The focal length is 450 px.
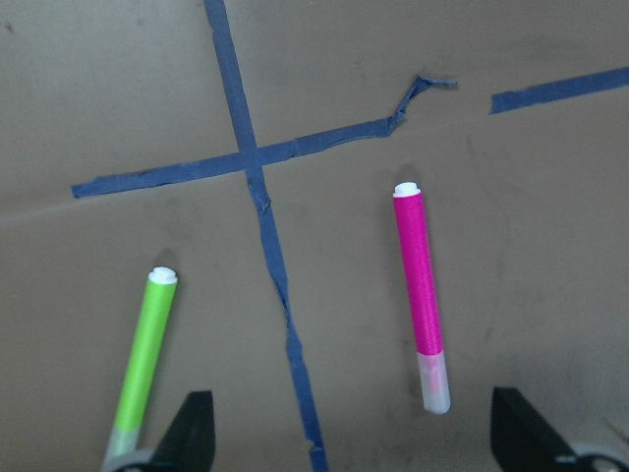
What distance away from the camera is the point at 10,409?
0.275 meters

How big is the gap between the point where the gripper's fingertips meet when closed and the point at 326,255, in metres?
0.112

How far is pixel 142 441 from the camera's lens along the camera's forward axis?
27.9 centimetres

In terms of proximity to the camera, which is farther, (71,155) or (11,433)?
(11,433)

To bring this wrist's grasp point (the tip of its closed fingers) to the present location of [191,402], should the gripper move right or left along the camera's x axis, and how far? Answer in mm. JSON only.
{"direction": "left", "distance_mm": 49}

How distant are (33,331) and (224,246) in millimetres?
125

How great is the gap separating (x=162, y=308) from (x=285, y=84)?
0.462 feet

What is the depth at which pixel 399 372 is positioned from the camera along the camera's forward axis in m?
0.273

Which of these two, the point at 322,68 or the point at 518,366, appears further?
the point at 518,366

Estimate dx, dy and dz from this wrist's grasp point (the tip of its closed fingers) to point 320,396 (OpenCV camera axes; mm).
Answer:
(-10, 39, 116)

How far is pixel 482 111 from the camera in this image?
0.248m

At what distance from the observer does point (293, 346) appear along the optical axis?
27.0 cm

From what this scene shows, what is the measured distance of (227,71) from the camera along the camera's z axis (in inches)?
9.60

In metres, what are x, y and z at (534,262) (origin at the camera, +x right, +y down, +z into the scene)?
(0.124, 0.017, 0.263)

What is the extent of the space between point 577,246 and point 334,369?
0.519 ft

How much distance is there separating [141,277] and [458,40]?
0.721 ft

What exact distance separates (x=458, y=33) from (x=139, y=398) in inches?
10.65

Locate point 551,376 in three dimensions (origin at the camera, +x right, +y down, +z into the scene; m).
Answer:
(0.140, 0.087, 0.274)

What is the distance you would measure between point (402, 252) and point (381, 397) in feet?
0.301

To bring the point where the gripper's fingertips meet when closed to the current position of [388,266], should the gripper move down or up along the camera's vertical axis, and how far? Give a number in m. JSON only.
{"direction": "up", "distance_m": 0.040}

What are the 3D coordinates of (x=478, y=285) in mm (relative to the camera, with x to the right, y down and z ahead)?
(92, 31, 265)

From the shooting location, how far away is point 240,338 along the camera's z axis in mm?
269

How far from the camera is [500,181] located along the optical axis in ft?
0.836

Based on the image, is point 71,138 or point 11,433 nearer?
point 71,138

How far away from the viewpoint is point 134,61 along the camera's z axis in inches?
9.55
